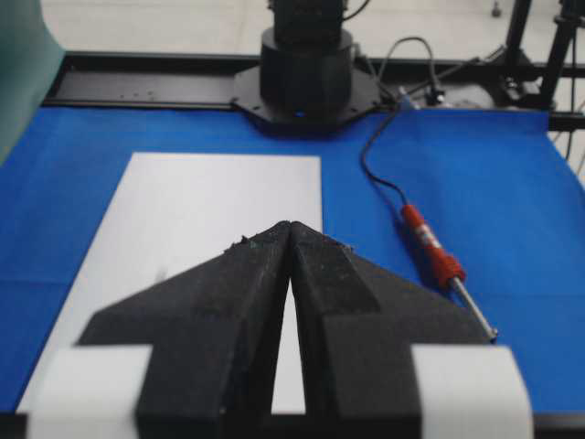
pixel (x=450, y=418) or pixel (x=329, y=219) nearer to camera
pixel (x=450, y=418)
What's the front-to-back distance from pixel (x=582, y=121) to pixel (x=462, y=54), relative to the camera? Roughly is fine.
1230 millimeters
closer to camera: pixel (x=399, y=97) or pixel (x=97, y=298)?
pixel (x=97, y=298)
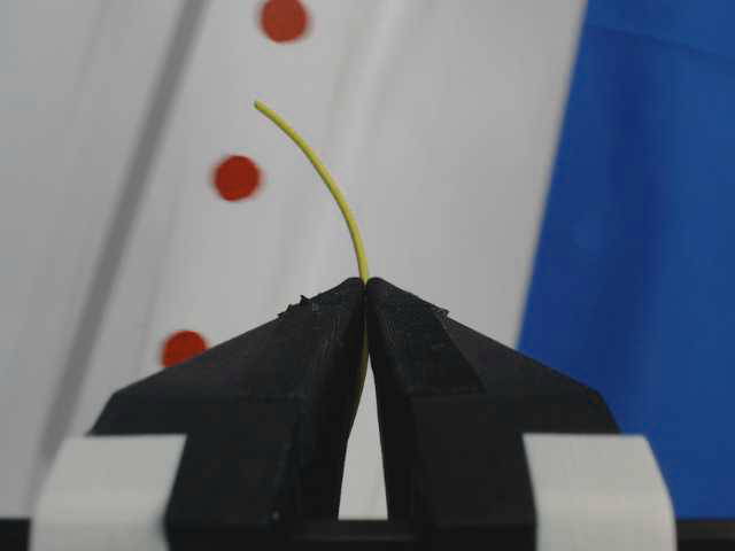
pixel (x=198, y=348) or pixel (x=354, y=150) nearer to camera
pixel (x=198, y=348)
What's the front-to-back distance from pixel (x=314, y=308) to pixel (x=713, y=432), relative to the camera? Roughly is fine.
150 millimeters
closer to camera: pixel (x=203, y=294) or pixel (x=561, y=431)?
pixel (x=561, y=431)
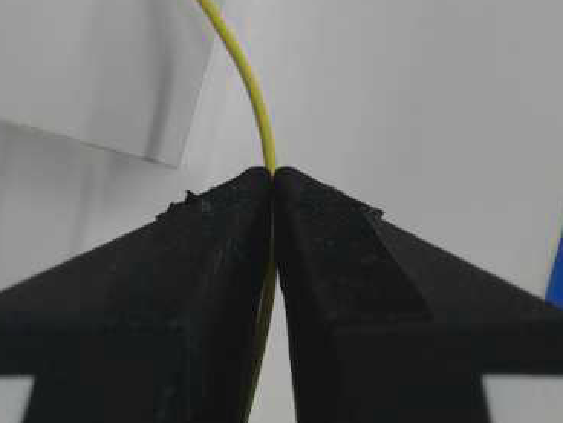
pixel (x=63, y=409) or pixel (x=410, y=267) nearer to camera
pixel (x=63, y=409)
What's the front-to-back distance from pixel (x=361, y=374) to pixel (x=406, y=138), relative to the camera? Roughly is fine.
150 millimeters
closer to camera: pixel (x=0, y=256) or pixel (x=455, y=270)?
pixel (x=455, y=270)
